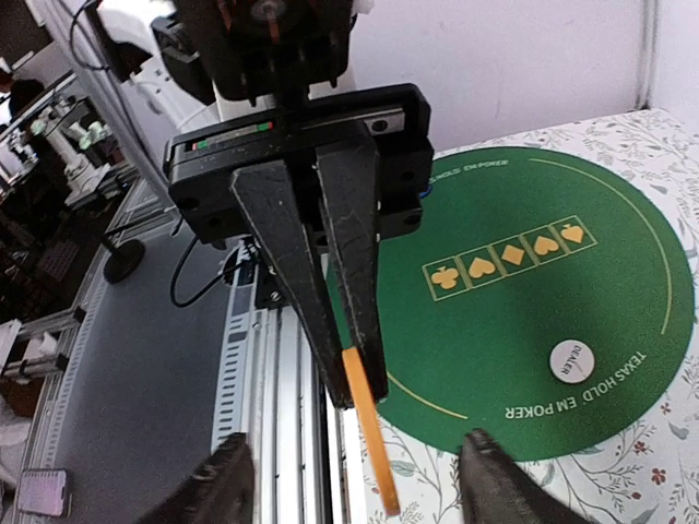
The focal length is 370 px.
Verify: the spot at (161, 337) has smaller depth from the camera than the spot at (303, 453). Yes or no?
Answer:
No.
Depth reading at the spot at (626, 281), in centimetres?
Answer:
35.3cm.
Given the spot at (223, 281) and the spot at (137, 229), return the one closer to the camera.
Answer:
The spot at (223, 281).
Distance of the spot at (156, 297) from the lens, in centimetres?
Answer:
57.9cm.
